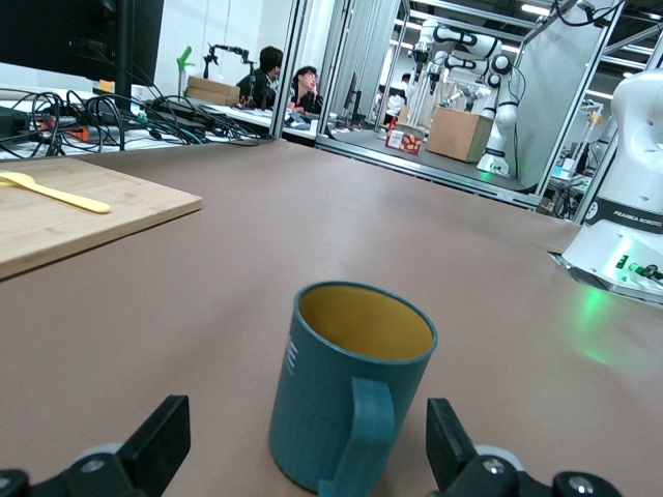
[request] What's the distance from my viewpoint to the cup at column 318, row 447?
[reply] About 0.206 m.
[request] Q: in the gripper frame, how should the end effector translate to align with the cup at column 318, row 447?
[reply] Right by 0.002 m; down by 0.042 m.
